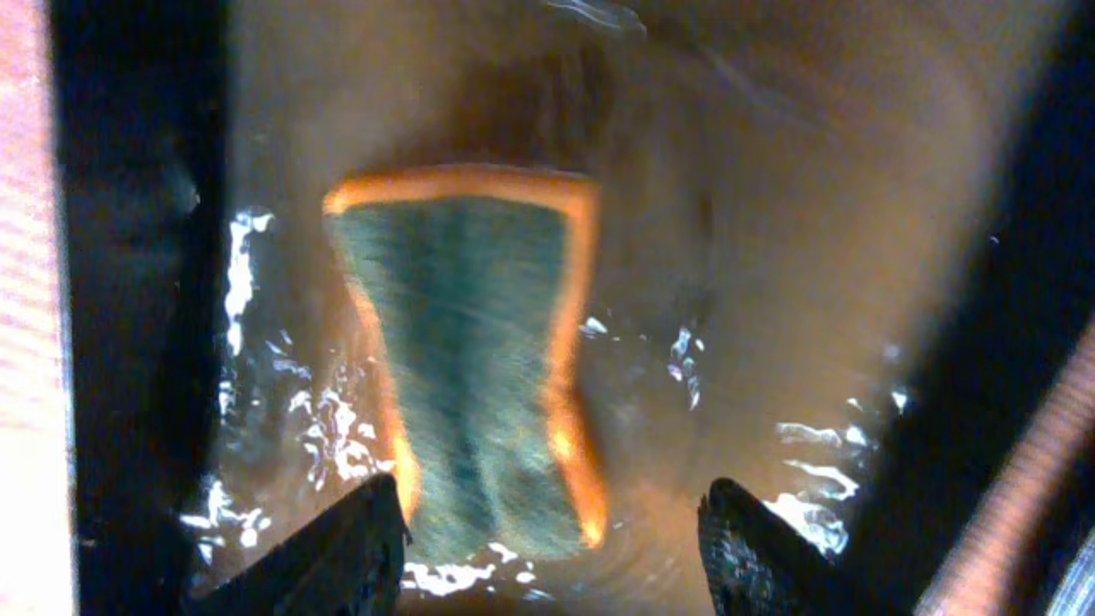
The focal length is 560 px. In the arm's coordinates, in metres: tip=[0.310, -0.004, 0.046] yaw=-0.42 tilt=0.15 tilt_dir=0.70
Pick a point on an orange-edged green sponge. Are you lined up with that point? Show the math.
Orange-edged green sponge: at (471, 349)
Going straight down, the gripper lands at: (537, 415)
Error right in the picture ≈ -0.014 m
Error up in the picture ≈ 0.017 m
Picture right, in the arm's axes = (cos(yaw), sin(yaw)) = (cos(-0.42), sin(-0.42)) = (0.913, -0.408)
Picture up, in the arm's axes = (-sin(yaw), cos(yaw)) = (0.408, 0.913)
Move = error right × picture right + error up × picture up = -0.014 × (0.913, -0.408) + 0.017 × (0.408, 0.913) = (-0.006, 0.021) m
Goal = tip + move = (0.310, -0.004) + (-0.006, 0.021) = (0.304, 0.017) m
Length of the move = √((-0.006)² + 0.021²) = 0.022 m
Lined up (within 0.02 m)? 0.022 ≥ 0.02, so no
